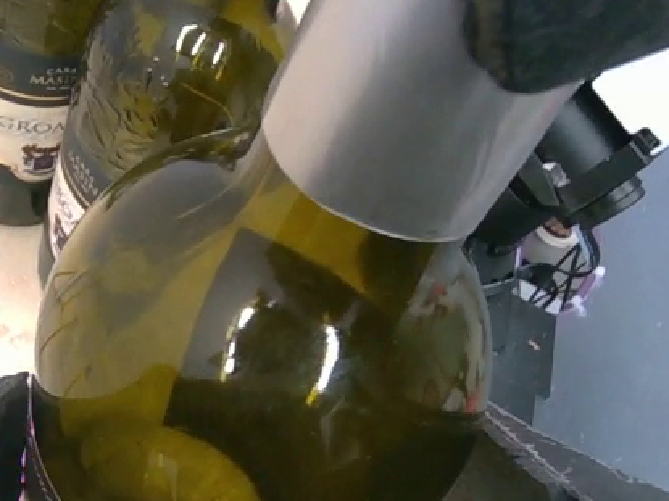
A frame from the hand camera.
what is distance between the spot at pixel (68,498) and the spot at pixel (361,331)
I need it in meters. Answer: Around 0.06 meters.
Which one is more distant from the lens: the spot at pixel (141,229) or the spot at pixel (631,179)? Answer: The spot at pixel (631,179).
What distance is there between the spot at pixel (506,456) and the spot at pixel (141,229) (meters)? Answer: Around 0.06 meters.
